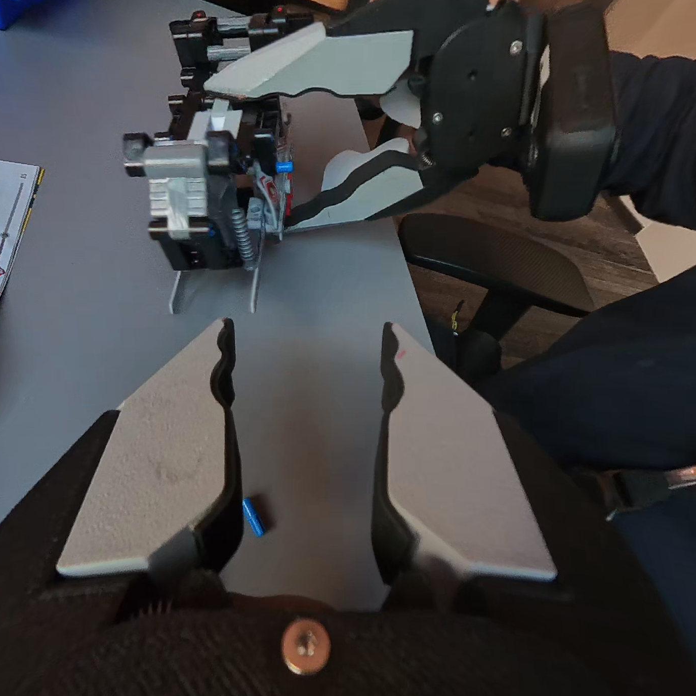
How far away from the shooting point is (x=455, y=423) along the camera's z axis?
90 mm

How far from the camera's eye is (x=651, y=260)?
246.3 centimetres

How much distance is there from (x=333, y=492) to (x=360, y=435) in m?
0.035

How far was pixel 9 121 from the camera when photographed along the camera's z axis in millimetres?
246

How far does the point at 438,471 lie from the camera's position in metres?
0.079

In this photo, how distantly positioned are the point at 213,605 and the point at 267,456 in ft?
0.431

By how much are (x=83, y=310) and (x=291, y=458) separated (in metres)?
0.125

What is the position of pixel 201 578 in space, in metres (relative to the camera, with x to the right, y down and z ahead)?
(-0.022, 0.034, 0.056)

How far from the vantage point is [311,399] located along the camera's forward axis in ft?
0.693

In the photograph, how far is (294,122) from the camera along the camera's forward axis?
1.275ft

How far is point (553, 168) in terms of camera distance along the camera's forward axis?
17.0 cm

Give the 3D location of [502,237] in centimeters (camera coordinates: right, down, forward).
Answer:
(16.6, -12.0, 47.8)

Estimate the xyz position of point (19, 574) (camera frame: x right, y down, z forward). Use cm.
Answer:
(-4.9, 3.4, 5.5)

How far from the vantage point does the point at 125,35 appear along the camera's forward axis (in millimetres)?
366

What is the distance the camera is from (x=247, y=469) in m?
0.176
